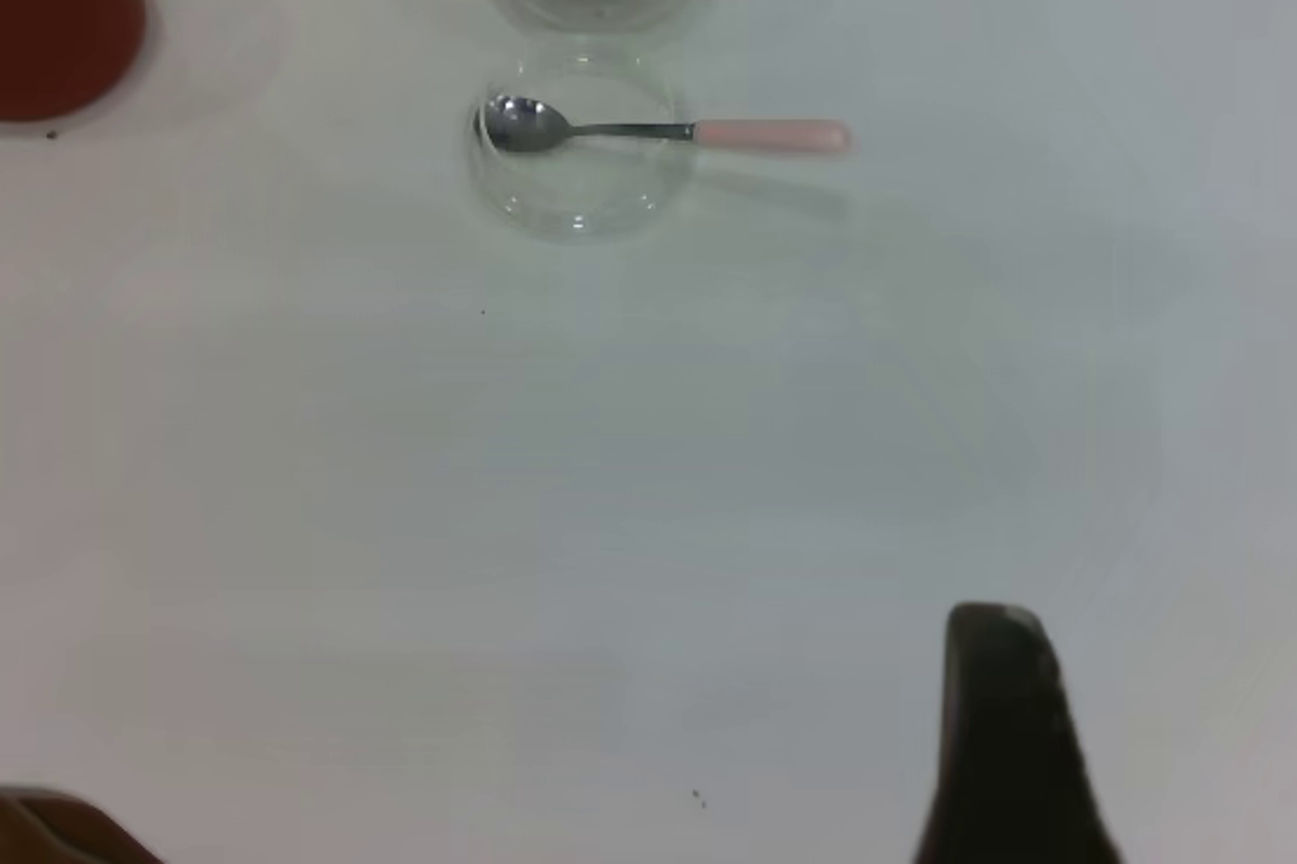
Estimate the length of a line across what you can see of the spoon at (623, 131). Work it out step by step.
Actual size ≈ 14.2 cm
Edge pixels: (475, 120), (844, 149)
Size in pixels = √((844 - 475)² + (149 - 120)²) = 370 px
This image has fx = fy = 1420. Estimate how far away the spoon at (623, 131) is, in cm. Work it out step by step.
Depth = focal length · actual size / size in pixels = 1420 · 14.2 / 370 = 54.5 cm
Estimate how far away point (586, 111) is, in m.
0.55
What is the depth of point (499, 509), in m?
0.48
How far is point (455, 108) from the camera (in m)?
0.55
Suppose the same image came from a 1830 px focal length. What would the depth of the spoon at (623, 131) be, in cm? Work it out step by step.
Depth = focal length · actual size / size in pixels = 1830 · 14.2 / 370 = 70.2 cm
